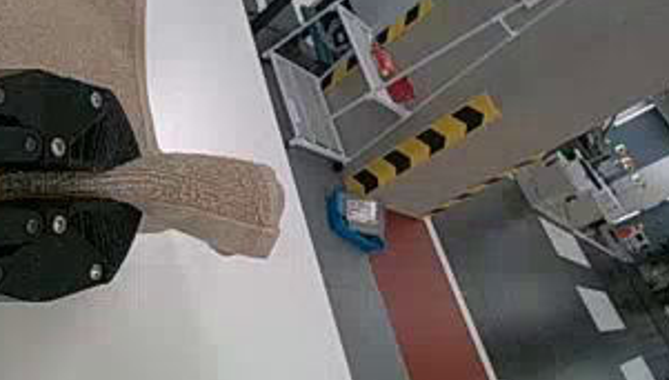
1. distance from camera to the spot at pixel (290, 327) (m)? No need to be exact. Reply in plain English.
Seen from the camera, the spot at pixel (290, 327) lies at a depth of 0.4 meters.
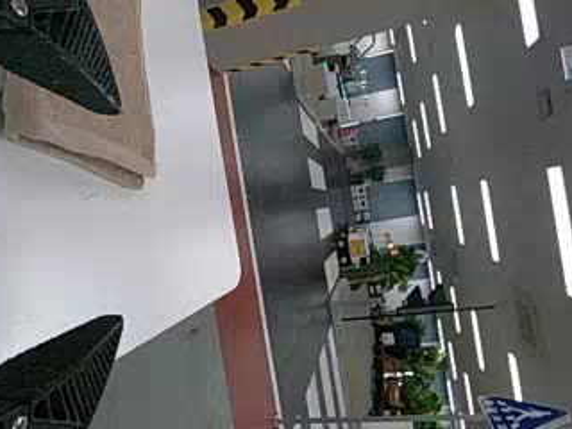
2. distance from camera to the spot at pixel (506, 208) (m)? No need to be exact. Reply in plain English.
Seen from the camera, the spot at pixel (506, 208) lies at a depth of 5.2 meters.
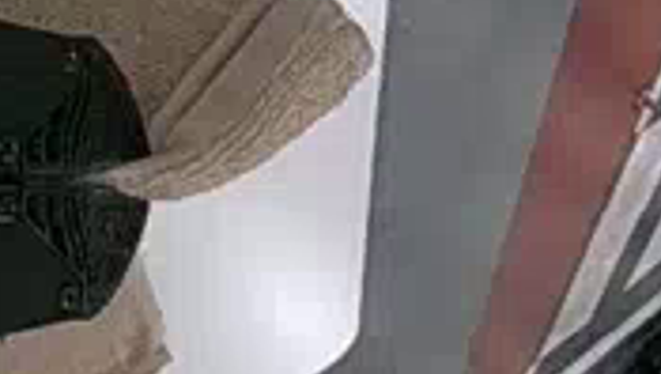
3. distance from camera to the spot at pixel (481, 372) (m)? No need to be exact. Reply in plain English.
Seen from the camera, the spot at pixel (481, 372) lies at a depth of 4.7 meters.
